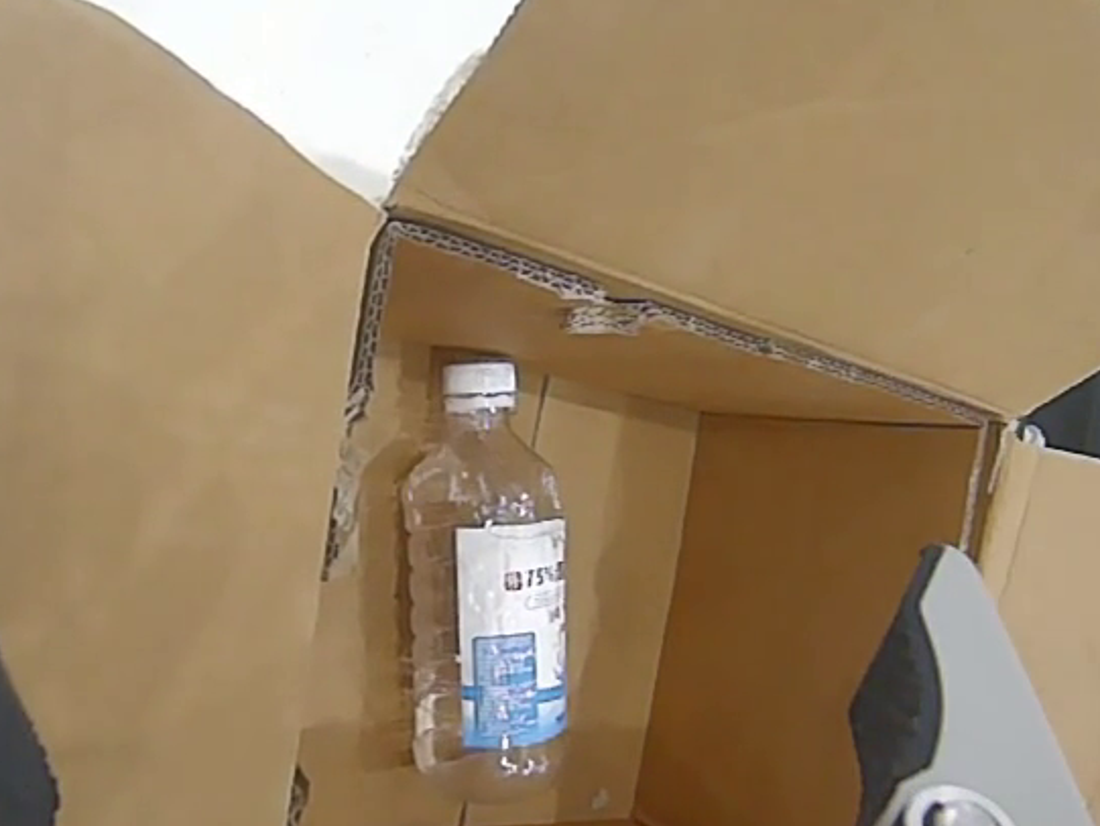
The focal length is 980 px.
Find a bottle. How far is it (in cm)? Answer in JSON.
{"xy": [484, 503], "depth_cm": 40.0}
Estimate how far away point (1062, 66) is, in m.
0.234
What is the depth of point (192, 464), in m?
0.172
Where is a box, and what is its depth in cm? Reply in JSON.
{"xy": [810, 167], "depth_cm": 24.9}
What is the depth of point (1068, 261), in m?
0.313
